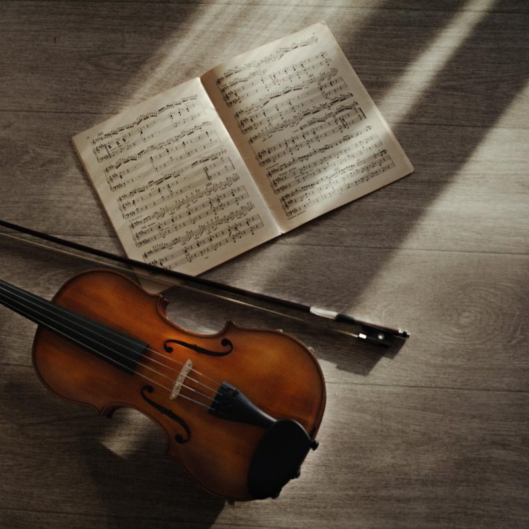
What's the range from the camera to the sheet music page @ [304, 125]?

1.06 metres

Does the width of the sheet music page @ [304, 125] exceed 0.4 metres? Yes or no?

no

Looking at this picture, how long is the open music book @ [241, 154]?

0.46 metres

